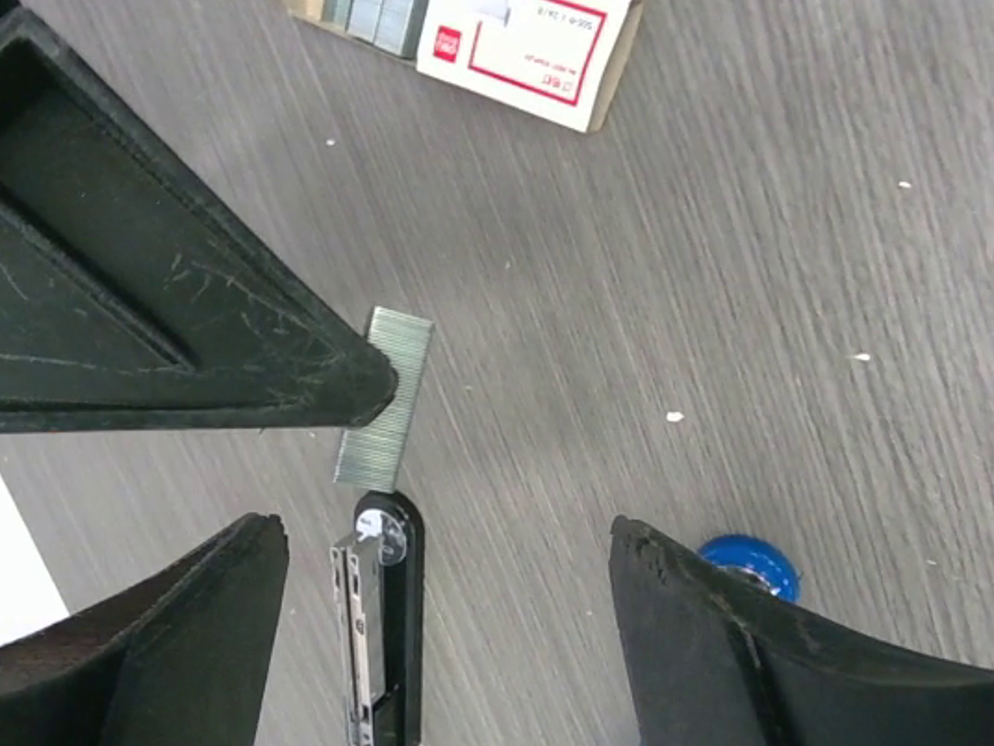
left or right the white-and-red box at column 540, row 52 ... Right
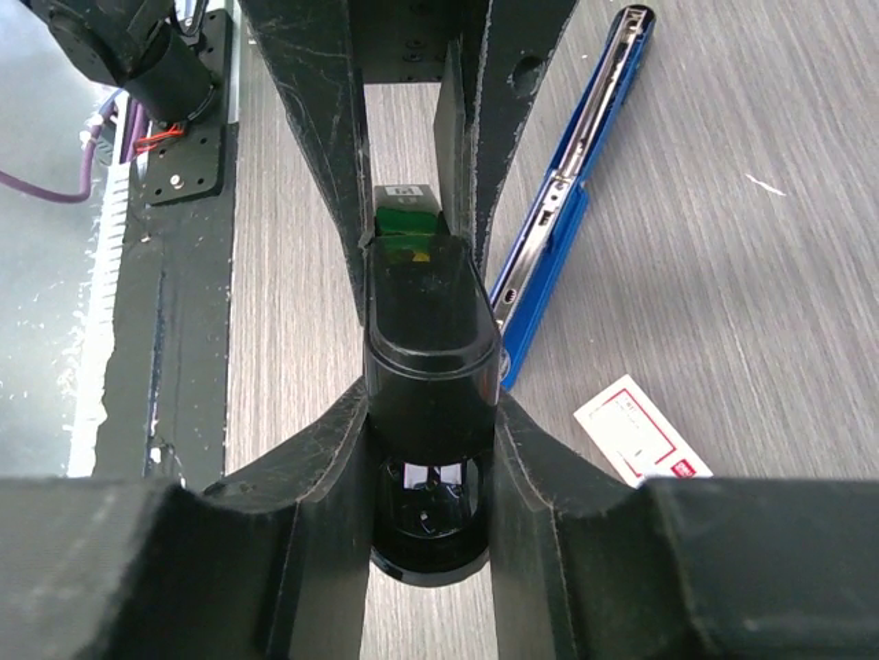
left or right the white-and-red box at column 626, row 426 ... Right
